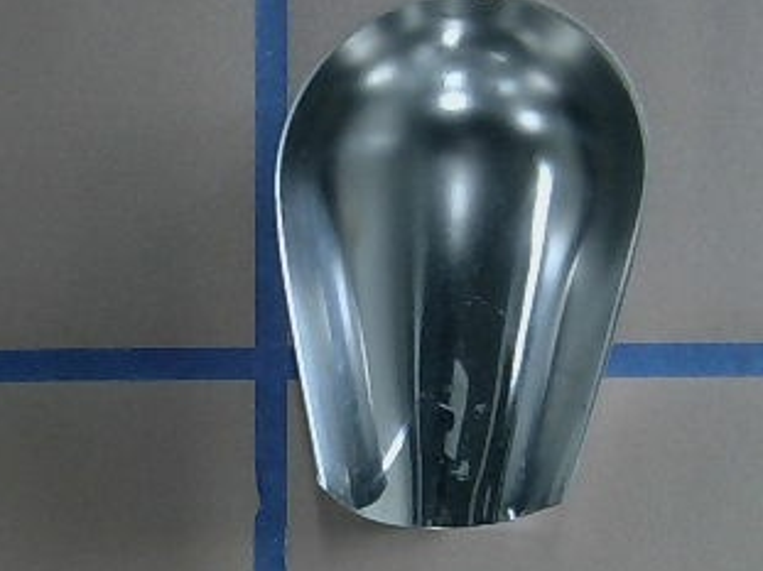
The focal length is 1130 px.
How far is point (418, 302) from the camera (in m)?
0.31
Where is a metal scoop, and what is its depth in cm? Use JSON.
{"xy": [464, 158], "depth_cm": 30.1}
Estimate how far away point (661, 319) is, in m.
0.34
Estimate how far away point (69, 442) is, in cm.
35.2
